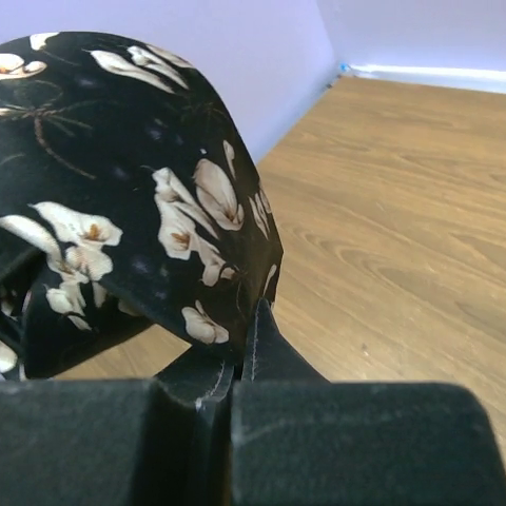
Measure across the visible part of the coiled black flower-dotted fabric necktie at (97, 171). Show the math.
Actual span ≈ 8.1 cm
Edges: (81, 33), (118, 343)
Apparent span = √((118 − 81)² + (343 − 33)²) = 312 px
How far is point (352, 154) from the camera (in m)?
0.616
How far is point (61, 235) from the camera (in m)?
0.077
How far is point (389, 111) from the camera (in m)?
0.637
